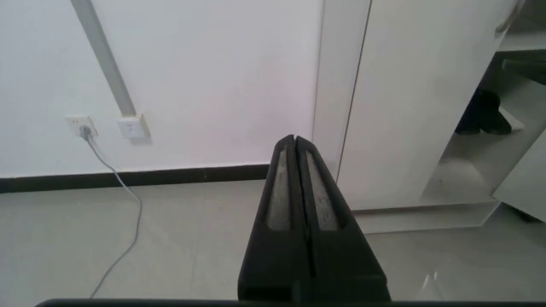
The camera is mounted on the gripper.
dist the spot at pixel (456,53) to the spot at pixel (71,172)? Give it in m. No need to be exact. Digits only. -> 1.03
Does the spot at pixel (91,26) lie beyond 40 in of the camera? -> no
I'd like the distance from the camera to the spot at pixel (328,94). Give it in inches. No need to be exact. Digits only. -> 20
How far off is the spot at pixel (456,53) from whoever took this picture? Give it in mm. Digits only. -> 452
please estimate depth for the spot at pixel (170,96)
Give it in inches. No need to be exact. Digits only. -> 29
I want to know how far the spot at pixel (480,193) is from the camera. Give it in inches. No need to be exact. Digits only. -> 28
